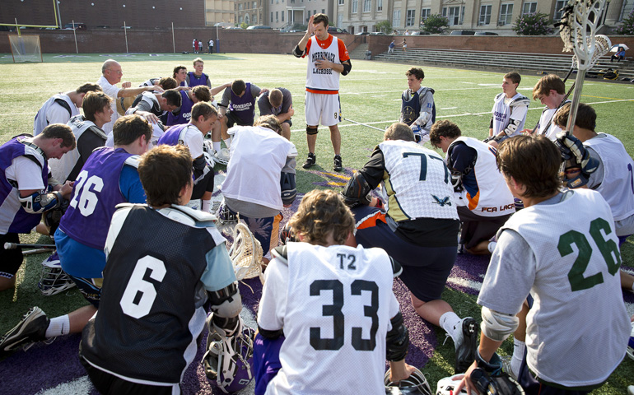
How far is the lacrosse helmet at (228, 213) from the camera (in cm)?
492.6
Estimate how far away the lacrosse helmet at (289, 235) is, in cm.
384.6
